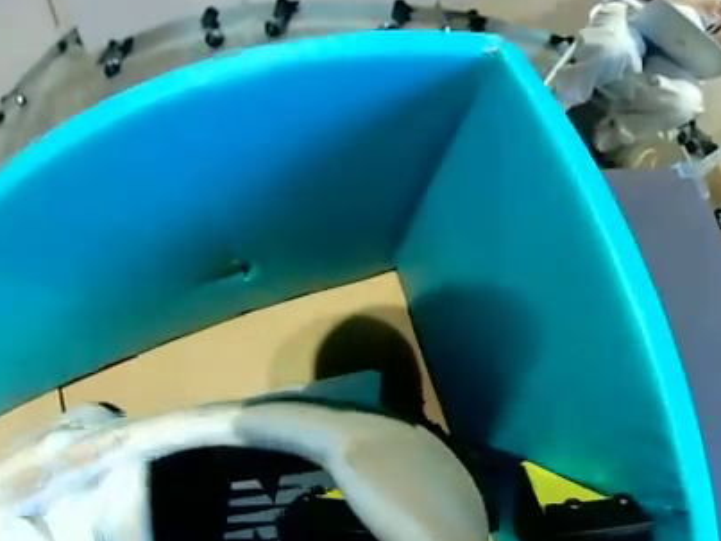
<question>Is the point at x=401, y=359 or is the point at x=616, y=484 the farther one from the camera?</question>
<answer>point at x=401, y=359</answer>
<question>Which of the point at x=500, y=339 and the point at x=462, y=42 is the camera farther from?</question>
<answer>point at x=500, y=339</answer>
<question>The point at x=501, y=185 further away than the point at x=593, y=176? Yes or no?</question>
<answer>yes</answer>
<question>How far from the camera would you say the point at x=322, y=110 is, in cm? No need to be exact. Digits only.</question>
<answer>8</answer>
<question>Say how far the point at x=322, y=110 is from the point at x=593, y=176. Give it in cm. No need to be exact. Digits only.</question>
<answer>5</answer>
